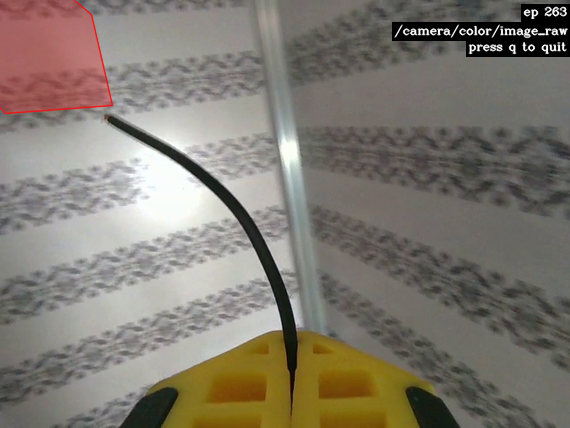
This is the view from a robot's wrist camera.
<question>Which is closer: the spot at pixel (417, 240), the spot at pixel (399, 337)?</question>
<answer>The spot at pixel (417, 240)</answer>
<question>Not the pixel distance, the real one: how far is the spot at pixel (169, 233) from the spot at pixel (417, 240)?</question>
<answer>Roughly 39.5 centimeters</answer>
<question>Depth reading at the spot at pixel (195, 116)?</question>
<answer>Roughly 56.6 centimeters</answer>
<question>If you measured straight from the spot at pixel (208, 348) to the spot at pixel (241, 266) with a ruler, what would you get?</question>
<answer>Roughly 17.4 centimeters</answer>
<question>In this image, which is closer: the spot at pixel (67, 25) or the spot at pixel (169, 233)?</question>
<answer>The spot at pixel (67, 25)</answer>
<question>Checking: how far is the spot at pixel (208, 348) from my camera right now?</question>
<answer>Roughly 67.0 centimeters</answer>
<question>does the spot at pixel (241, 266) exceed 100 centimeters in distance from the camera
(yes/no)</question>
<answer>No</answer>
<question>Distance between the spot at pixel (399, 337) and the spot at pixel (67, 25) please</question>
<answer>Roughly 63.4 centimeters</answer>
